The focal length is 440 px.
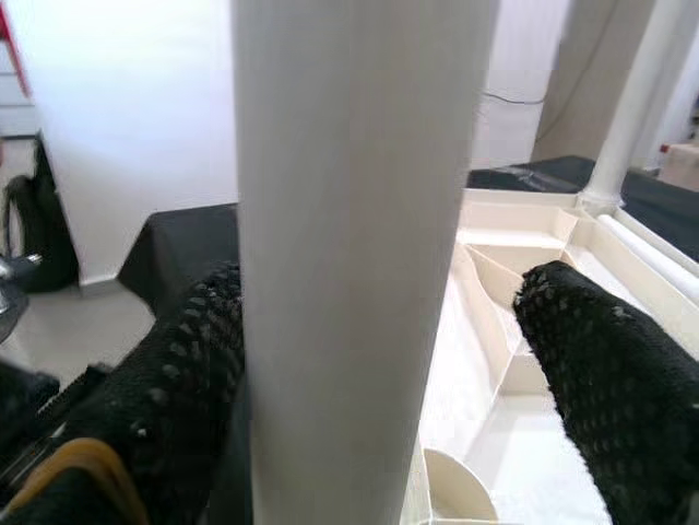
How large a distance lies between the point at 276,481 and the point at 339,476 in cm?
1.1

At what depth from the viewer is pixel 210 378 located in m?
0.072

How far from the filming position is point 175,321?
0.240 ft

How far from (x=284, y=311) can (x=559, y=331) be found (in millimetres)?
54

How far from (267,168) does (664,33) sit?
0.546m

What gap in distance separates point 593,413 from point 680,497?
16mm

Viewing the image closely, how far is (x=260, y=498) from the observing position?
0.084m

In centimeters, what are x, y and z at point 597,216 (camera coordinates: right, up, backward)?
(29.3, 4.9, -51.4)

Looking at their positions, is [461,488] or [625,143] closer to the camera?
[461,488]

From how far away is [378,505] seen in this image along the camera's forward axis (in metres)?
0.081

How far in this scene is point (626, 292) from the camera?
406 millimetres

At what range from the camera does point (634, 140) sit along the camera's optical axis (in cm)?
48.7

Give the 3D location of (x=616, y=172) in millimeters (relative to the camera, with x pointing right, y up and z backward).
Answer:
(308, 99, -502)

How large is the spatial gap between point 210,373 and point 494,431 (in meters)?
0.235

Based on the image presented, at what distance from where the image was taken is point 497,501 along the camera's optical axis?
0.734 feet

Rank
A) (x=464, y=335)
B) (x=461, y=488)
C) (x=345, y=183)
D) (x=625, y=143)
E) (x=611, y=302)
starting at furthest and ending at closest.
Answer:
1. (x=625, y=143)
2. (x=464, y=335)
3. (x=461, y=488)
4. (x=611, y=302)
5. (x=345, y=183)

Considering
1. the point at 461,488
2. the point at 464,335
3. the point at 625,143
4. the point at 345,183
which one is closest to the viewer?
the point at 345,183

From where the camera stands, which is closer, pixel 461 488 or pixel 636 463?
pixel 636 463

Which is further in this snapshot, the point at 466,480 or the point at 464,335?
the point at 464,335

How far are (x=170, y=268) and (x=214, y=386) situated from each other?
39.0 cm

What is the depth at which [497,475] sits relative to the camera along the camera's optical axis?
0.237 m

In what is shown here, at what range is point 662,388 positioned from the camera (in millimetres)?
61

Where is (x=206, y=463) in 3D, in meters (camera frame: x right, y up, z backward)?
(-0.023, -0.033, -0.071)
